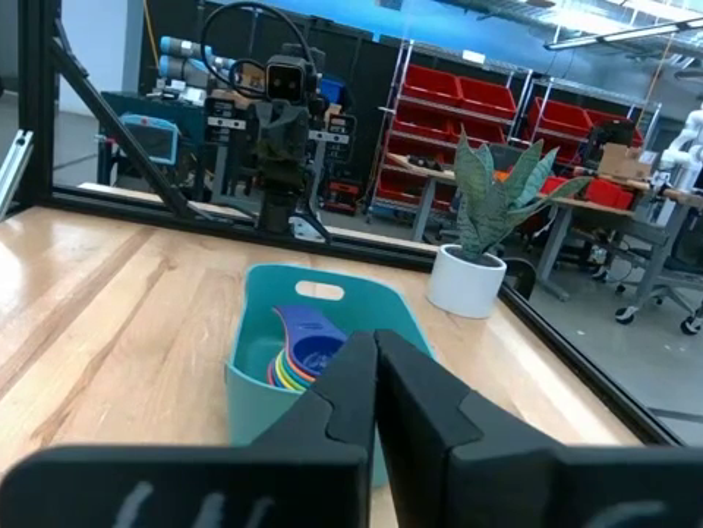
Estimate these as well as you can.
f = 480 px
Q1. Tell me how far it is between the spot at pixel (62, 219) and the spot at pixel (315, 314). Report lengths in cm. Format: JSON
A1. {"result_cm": 46.7}

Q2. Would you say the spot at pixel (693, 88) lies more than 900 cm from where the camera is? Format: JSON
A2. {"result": false}

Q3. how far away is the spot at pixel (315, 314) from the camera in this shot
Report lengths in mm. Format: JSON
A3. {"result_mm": 378}

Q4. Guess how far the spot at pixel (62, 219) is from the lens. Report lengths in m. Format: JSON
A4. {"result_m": 0.635}

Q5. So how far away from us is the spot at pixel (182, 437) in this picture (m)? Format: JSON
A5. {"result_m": 0.314}

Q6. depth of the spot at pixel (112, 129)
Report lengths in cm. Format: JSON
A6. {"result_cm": 64.9}

